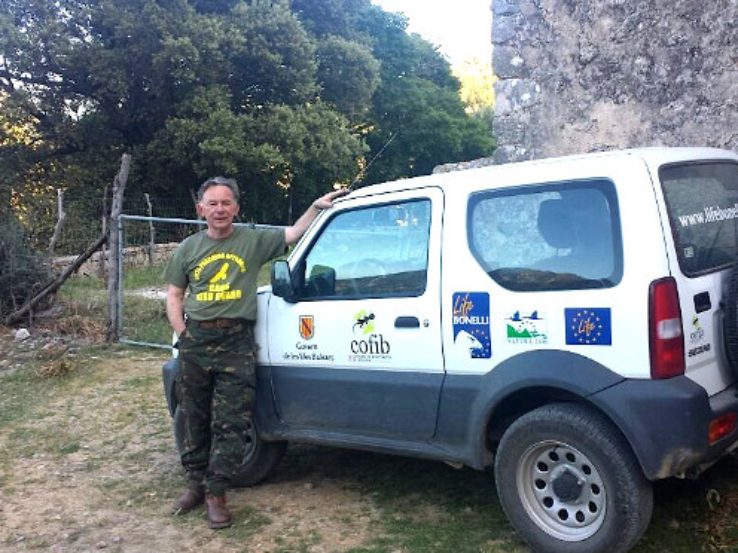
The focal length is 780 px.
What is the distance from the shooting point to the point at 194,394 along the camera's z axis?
436 cm

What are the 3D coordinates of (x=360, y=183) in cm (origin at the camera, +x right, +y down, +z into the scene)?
(-33, -382, 3221)

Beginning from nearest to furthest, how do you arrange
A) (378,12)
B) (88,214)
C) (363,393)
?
(363,393) < (88,214) < (378,12)

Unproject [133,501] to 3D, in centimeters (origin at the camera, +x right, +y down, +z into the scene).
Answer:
(-138, 132, 467)

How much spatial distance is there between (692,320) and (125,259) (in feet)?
25.2

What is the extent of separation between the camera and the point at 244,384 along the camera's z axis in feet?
14.1

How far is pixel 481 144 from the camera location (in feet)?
133

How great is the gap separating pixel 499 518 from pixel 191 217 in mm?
15864

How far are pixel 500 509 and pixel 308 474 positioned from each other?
4.39ft

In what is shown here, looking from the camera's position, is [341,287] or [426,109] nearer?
[341,287]

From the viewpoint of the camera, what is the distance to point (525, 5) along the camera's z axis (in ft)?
18.4

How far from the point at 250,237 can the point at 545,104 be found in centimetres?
251

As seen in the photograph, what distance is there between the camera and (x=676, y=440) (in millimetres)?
3039

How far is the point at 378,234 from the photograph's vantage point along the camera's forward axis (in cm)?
409

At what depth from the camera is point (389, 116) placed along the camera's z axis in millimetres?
35840

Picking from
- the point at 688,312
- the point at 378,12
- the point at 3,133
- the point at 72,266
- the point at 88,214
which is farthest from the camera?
the point at 378,12

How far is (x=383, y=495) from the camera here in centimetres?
446

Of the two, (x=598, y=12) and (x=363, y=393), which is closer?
(x=363, y=393)

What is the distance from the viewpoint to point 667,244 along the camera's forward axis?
122 inches

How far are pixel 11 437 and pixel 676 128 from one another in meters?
5.33

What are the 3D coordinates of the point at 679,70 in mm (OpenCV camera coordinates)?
(1990, -1323, 4934)

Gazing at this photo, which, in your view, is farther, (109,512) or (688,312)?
(109,512)

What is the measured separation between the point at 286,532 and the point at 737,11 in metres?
4.05
